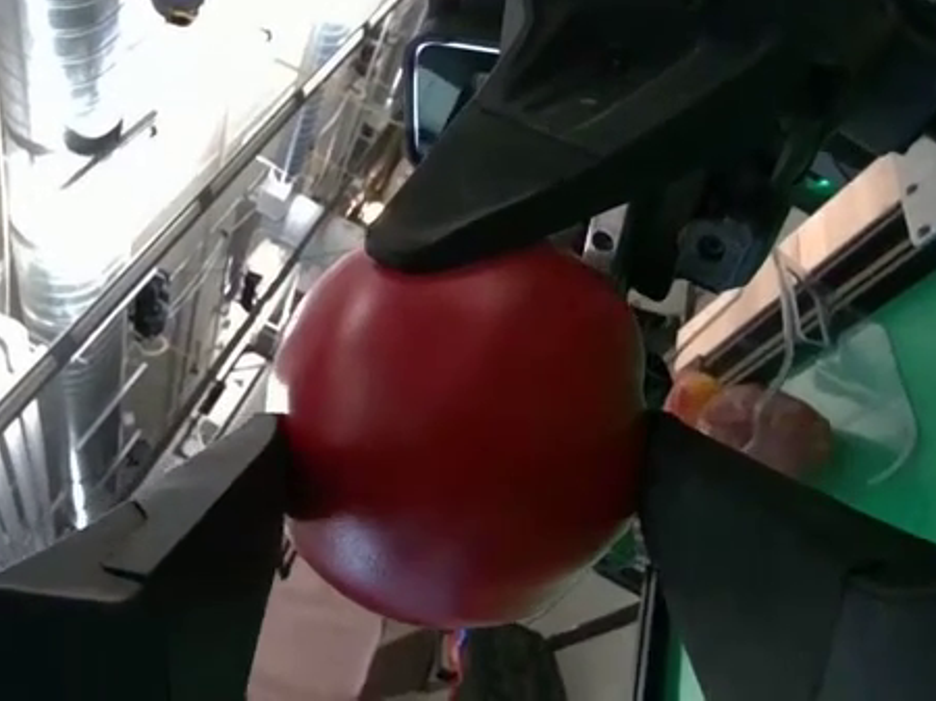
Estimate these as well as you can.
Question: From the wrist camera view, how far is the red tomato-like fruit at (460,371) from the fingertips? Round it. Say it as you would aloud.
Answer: two centimetres

